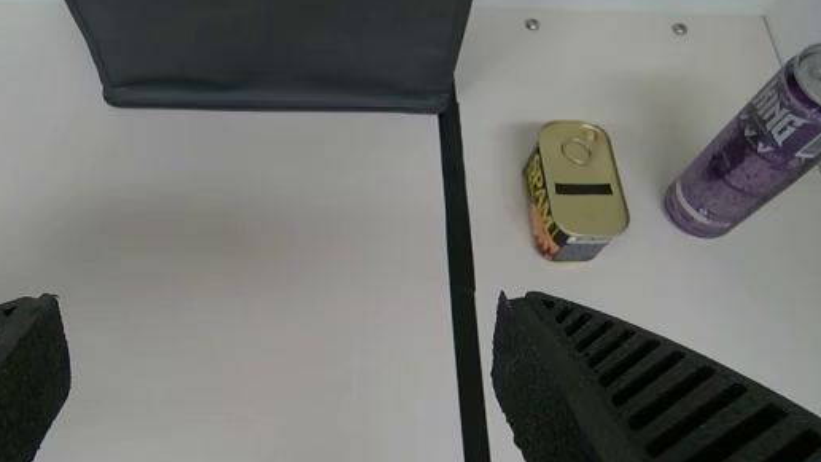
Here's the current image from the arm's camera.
> Suppose the fingers open to 40 millimetres. Is the small can seen at (570, 176) too wide to slip between them?
yes
> Locate the purple can seen at (778, 137) first; is the small can seen at (570, 176) on its left or right side in the image?
left
